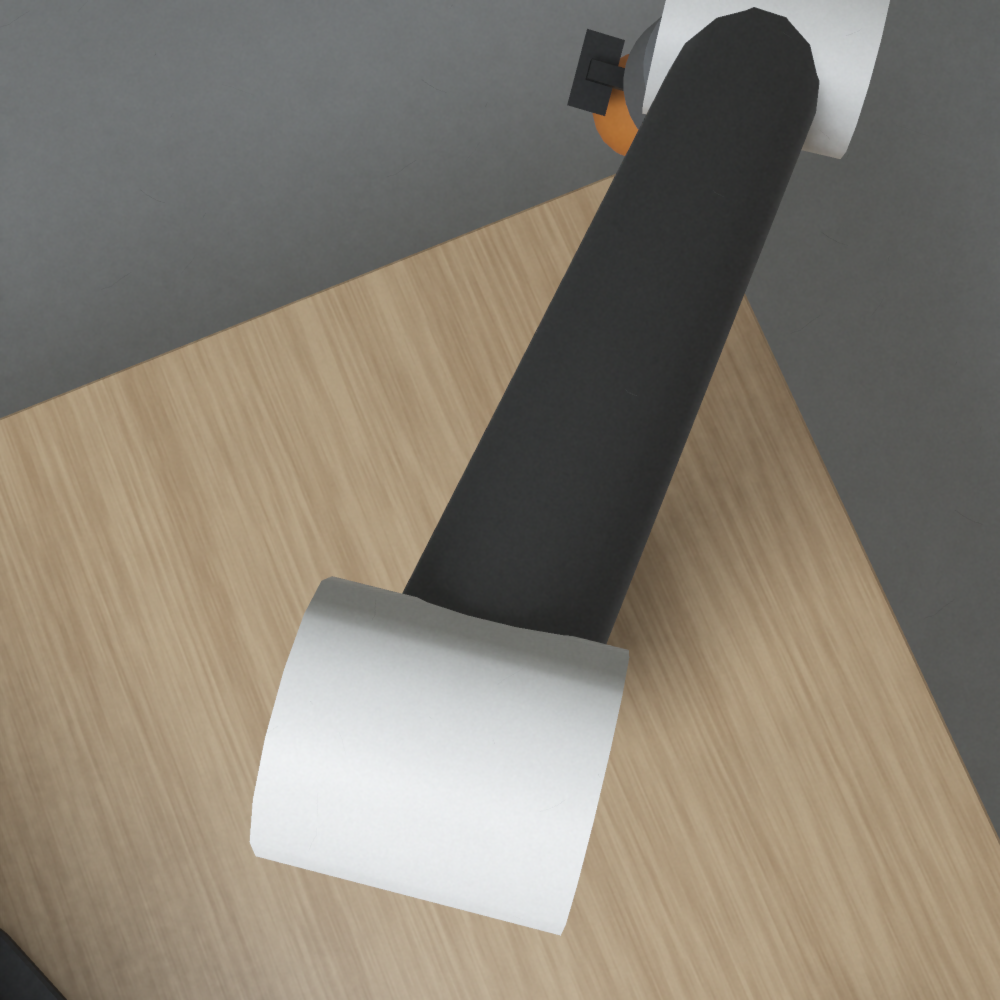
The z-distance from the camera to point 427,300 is 1.070 metres.
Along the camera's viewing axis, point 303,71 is 2.008 metres out.
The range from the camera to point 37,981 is 0.981 metres.
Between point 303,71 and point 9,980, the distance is 1.287 metres.
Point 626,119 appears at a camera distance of 0.933 metres.
